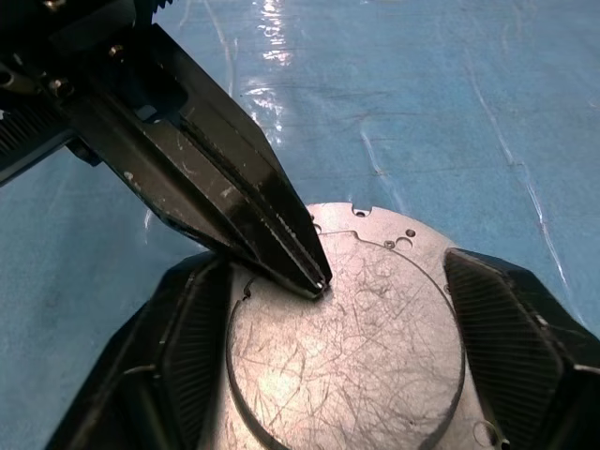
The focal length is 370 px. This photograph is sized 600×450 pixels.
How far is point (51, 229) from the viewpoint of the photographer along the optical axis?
0.541 ft

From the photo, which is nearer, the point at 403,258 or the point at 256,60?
the point at 403,258

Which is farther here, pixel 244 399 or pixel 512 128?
pixel 512 128

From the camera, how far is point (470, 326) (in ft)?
0.28

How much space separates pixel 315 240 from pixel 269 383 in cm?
3.4

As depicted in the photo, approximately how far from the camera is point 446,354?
83mm

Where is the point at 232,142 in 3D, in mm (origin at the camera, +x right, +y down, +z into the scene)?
(-16, -20, 87)

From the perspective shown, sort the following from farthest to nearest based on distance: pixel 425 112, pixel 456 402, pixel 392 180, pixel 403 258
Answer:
pixel 425 112, pixel 392 180, pixel 403 258, pixel 456 402

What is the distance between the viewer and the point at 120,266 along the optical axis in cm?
15.4

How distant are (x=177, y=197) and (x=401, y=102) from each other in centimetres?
17.2

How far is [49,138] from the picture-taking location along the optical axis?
0.09m

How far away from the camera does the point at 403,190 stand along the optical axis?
17.8cm

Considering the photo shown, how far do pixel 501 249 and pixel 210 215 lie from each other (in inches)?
5.16

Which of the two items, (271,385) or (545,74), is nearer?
(271,385)

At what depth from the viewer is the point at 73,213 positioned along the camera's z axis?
170 mm

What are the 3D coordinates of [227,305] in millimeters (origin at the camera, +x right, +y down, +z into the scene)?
(-18, 19, 91)

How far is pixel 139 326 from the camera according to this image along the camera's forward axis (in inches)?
2.65

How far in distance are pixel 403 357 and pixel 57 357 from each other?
4.85 inches

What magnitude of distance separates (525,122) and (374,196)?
4.18 inches

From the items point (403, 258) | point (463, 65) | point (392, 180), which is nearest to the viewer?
point (403, 258)

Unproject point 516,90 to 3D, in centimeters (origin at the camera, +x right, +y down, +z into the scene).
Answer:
(13.1, -8.4, 22.3)

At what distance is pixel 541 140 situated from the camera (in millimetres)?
199

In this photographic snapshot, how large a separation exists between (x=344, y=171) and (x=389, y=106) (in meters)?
0.06
